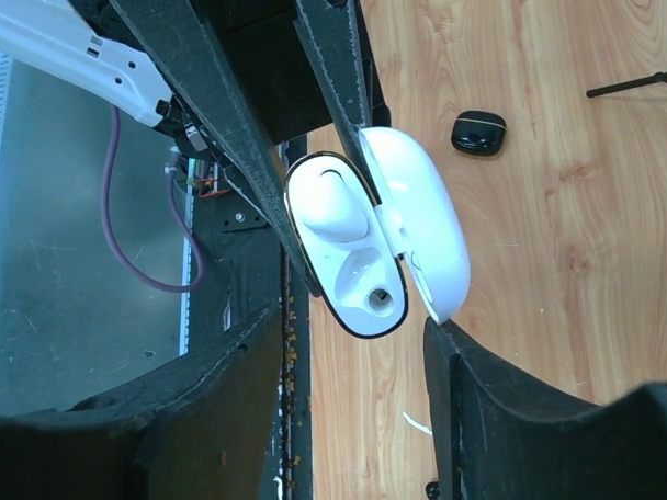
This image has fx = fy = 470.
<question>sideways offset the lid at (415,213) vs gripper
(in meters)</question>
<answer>0.017 m to the right</answer>
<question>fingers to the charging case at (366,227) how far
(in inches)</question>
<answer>~1.5 in</answer>
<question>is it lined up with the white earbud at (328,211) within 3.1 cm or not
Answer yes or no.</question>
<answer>No</answer>
